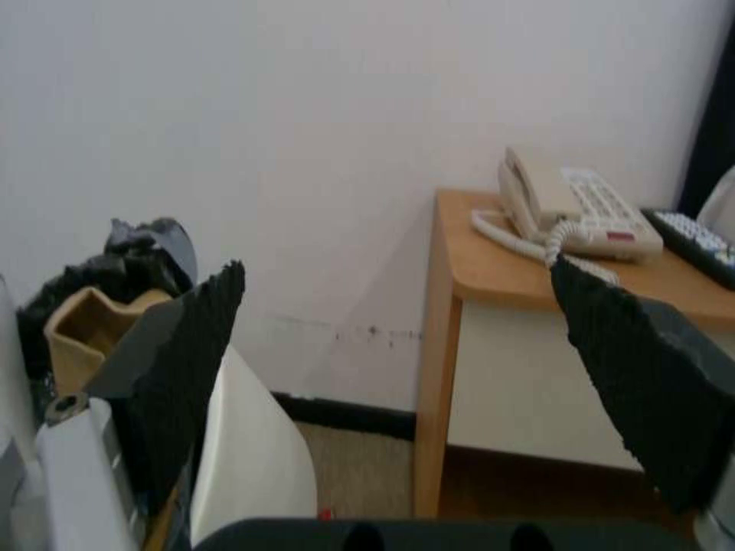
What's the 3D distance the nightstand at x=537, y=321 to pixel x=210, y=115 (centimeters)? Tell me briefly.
61.8 cm or so.
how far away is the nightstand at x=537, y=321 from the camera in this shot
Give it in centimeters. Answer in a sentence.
I'd say 40.3 cm.
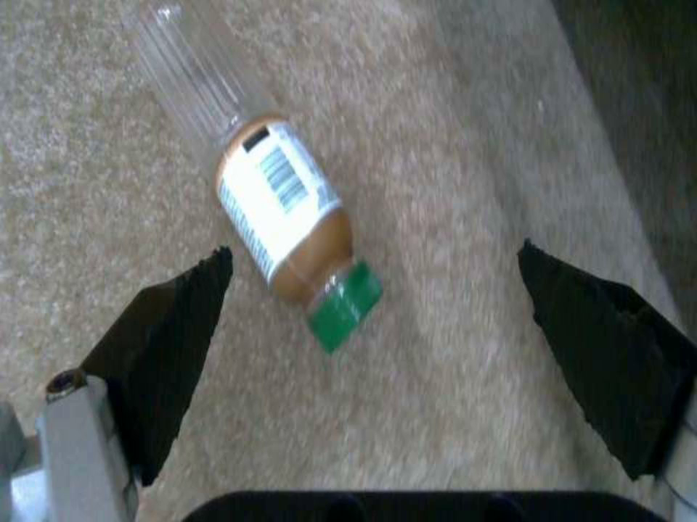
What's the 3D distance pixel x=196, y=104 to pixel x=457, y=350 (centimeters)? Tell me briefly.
18.6 cm or so.
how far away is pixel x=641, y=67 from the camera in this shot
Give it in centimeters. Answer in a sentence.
I'd say 32.7 cm.
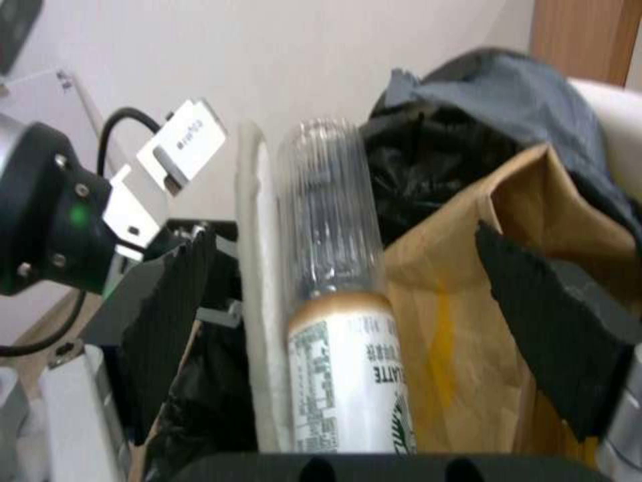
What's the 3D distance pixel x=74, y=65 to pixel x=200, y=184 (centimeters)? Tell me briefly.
40.9 cm or so.
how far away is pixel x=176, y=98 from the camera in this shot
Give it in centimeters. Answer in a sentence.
I'd say 80.7 cm.
